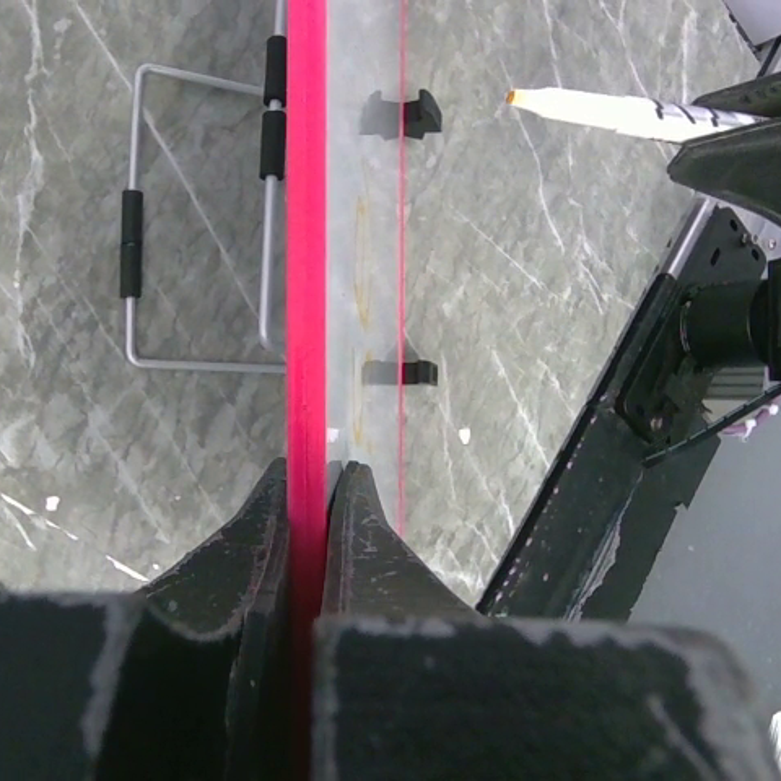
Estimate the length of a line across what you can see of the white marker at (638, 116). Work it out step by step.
Actual span ≈ 5.8 cm
Edges: (507, 96), (724, 130)
Apparent span = sqrt((724 - 507)^2 + (130 - 96)^2) = 220 px
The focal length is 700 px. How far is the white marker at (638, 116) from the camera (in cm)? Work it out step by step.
Distance = focal length * actual span / apparent span = 700 * 5.8 / 220 = 18.5 cm
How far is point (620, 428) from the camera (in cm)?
50.9
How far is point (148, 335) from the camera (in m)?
0.356
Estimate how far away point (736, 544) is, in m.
0.571
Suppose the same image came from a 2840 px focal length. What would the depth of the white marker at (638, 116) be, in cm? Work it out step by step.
Distance = focal length * actual span / apparent span = 2840 * 5.8 / 220 = 74.9 cm
